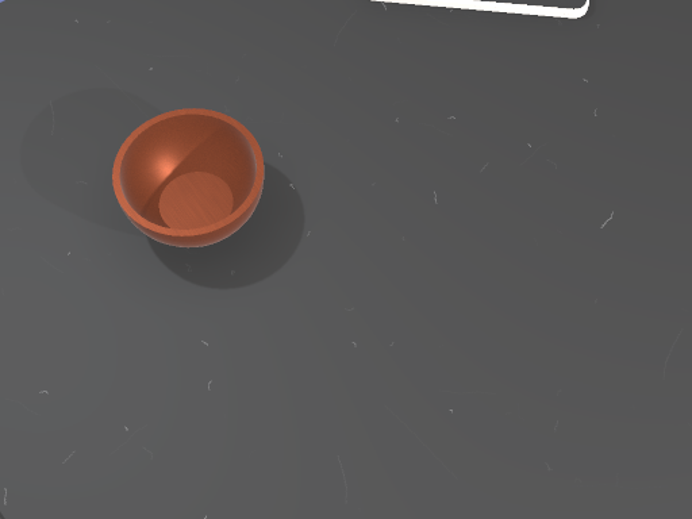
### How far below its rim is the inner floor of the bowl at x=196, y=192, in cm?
~3.6 cm.

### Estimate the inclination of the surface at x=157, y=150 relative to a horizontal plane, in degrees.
~65 deg.

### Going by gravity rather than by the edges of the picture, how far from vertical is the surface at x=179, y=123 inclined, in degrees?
~7 deg.

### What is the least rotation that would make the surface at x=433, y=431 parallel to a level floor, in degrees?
~0 deg.

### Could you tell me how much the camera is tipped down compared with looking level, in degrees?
~62 deg.

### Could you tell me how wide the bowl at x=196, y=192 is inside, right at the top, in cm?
~7.7 cm.

